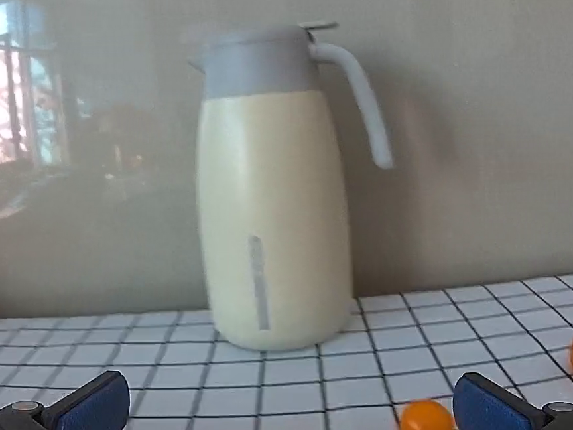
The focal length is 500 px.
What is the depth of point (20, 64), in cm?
49.2
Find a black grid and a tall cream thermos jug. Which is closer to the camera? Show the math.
Black grid: pixel (232, 429), depth ≈ 32.3 cm
Tall cream thermos jug: pixel (272, 210), depth ≈ 38.9 cm
Compare the depths: 32.3 < 38.9
Answer: black grid
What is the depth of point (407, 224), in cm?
53.9
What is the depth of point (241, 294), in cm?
40.9
